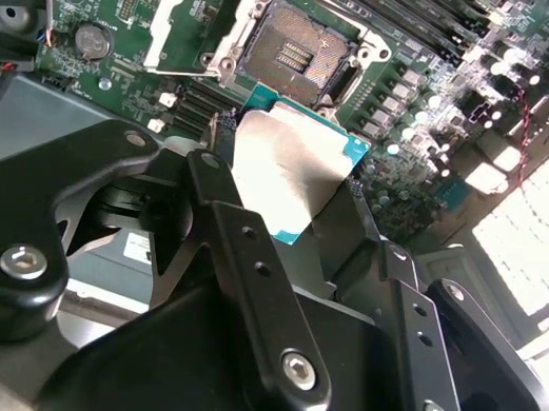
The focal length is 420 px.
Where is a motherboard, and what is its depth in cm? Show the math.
Pixel: (411, 43)
Edges: (70, 91), (526, 91)
Apparent size = 526 − 70 = 456 px
True size ≈ 28.9 cm
Distance = focal length × true size ÷ apparent size = 420 × 28.9 ÷ 456 = 26.6 cm
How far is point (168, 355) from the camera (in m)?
0.063
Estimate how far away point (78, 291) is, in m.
0.165
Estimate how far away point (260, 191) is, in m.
0.152
